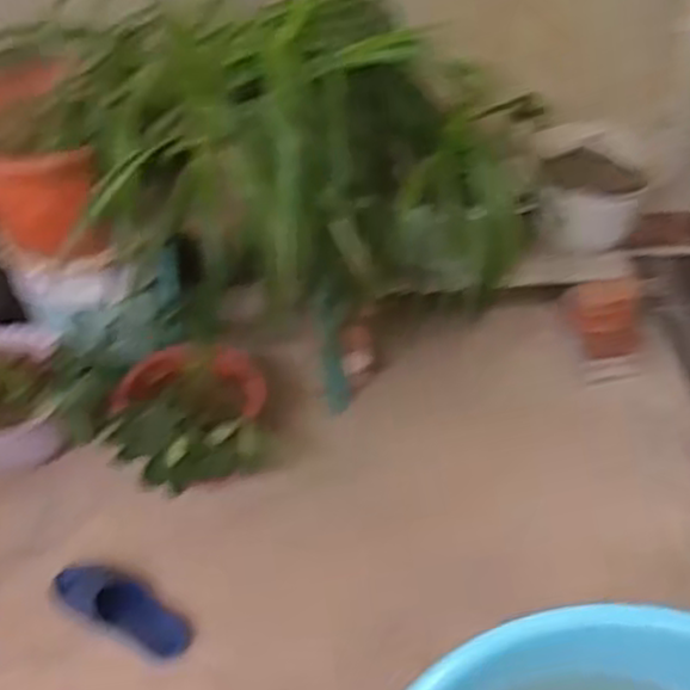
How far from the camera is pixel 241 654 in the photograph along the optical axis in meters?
1.362

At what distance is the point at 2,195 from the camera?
1.606 metres

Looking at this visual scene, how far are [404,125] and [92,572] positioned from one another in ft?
3.019

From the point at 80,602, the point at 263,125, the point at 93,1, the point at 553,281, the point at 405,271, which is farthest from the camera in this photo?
the point at 553,281

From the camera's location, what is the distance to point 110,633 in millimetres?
1413

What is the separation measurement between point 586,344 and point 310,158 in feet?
2.760

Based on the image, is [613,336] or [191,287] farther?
[613,336]

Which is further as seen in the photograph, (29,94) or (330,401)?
(330,401)

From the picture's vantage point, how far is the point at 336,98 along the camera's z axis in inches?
50.64

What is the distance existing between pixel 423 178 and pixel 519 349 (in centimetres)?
52.0

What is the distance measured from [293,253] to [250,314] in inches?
12.85

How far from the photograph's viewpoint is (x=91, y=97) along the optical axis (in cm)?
140.8

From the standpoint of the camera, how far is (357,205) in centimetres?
135.1

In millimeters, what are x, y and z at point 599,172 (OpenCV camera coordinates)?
(515, -348, 1793)

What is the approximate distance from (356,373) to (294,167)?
0.621 meters

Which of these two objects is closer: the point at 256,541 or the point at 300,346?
the point at 256,541

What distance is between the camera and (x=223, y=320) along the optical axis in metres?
1.615

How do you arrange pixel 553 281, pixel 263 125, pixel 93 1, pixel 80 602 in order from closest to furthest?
pixel 93 1, pixel 263 125, pixel 80 602, pixel 553 281

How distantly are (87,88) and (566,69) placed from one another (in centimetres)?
98.5

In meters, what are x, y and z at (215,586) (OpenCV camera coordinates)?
(-0.215, 0.402, 1.467)

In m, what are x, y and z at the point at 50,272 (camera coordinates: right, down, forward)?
(-0.541, -0.131, 1.686)

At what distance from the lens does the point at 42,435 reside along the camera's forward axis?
5.264 ft

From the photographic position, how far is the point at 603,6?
70.79 inches
